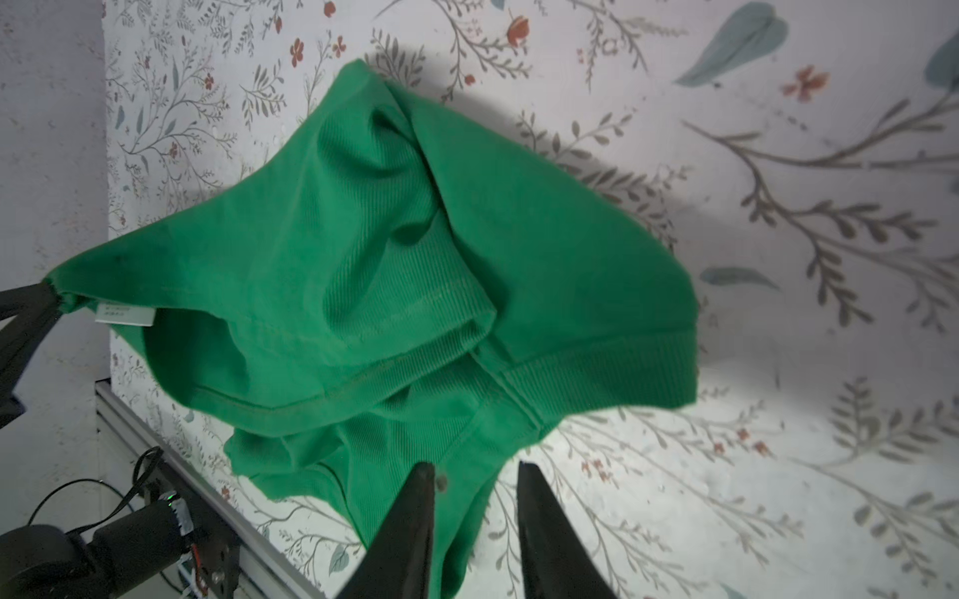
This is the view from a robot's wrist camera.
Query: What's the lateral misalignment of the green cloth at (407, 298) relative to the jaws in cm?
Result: 2.7 left
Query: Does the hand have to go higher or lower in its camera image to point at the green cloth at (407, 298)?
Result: up
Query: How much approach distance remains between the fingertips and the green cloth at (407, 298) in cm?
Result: 6.2
